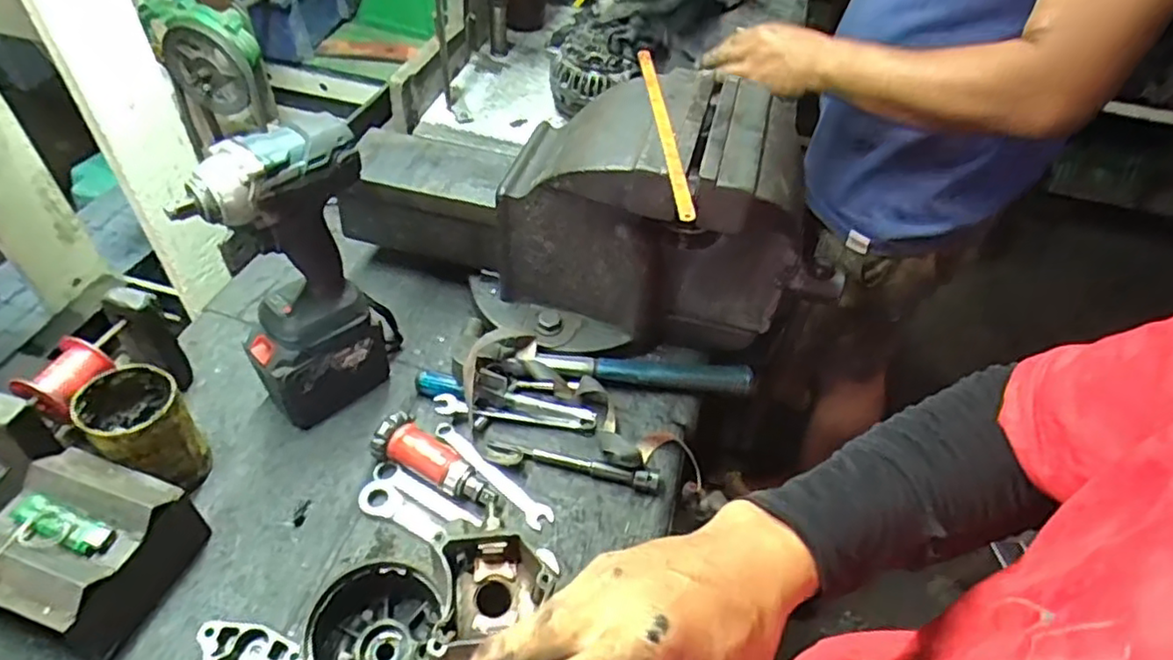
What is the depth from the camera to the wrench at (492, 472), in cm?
65.3
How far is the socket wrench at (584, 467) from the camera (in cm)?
66.1
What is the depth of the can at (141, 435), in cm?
58.8
